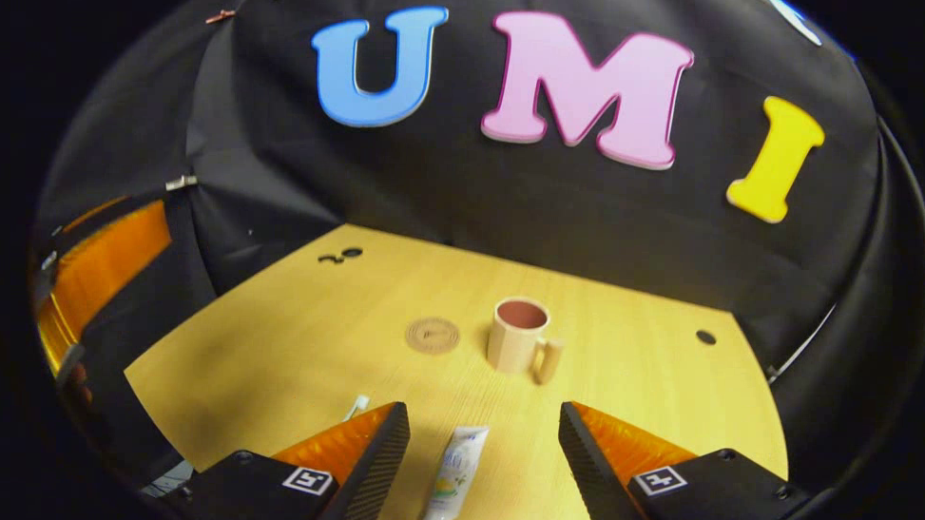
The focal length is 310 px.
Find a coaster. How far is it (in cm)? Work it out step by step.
Pixel: (433, 335)
Endpoints: (406, 336), (458, 336)
Size in the image = 458 - 406 = 52 px
Actual size ≈ 8.5 cm
Depth = focal length × actual size / size in the image = 310 × 8.5 / 52 = 50.7 cm
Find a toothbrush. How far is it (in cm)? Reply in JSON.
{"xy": [357, 407], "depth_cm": 32.6}
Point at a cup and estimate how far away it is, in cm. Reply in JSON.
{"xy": [521, 335], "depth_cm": 37.1}
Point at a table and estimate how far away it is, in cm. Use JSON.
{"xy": [634, 395], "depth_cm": 37.7}
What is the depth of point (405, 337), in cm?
46.9
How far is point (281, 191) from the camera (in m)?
0.701
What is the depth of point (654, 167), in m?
0.466
